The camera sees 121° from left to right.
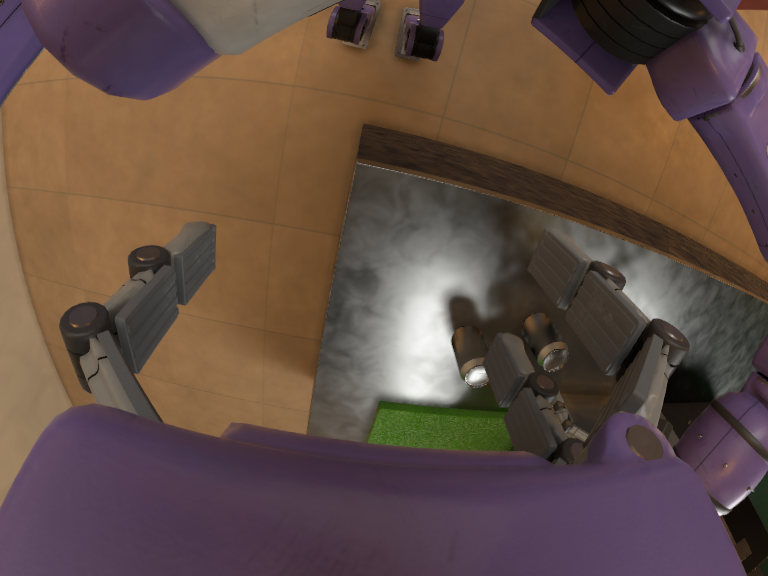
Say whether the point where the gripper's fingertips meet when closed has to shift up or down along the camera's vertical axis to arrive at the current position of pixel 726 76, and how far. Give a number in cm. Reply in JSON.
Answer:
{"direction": "up", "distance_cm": 14.8}

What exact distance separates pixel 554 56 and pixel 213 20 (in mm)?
1609

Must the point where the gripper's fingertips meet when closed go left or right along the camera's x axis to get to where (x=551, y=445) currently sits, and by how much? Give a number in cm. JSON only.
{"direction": "right", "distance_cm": 6.4}

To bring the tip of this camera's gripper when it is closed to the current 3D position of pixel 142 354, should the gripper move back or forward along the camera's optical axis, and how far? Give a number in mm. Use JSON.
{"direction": "back", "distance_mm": 60}

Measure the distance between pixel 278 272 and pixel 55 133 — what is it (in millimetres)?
1438

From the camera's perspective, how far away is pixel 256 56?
3.810 ft

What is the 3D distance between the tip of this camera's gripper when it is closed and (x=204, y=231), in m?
0.07

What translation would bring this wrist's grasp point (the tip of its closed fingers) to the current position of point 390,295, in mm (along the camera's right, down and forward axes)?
(17, 19, 511)

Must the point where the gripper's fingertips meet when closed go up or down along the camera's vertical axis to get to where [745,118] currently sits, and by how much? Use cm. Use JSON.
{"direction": "up", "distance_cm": 12.6}

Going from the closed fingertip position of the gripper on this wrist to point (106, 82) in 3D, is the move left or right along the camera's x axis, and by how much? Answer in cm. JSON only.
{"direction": "left", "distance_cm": 6.8}

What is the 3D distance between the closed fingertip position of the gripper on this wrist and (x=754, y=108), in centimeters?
32.6

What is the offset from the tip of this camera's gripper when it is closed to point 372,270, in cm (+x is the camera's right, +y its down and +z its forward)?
(-1.4, -2.5, 48.4)

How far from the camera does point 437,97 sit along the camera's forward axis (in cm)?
128.5

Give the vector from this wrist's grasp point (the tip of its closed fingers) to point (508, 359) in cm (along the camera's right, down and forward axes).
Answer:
(6.0, 3.6, 0.3)

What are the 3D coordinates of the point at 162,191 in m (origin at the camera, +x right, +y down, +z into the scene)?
(-1.012, -0.441, 1.414)

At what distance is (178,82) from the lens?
0.09 meters

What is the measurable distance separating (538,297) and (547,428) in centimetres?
61.1

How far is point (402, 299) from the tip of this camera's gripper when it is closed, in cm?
51.9

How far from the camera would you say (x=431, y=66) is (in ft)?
4.00

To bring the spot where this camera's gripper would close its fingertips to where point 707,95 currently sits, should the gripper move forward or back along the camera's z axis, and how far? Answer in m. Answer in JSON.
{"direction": "forward", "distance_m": 0.024}
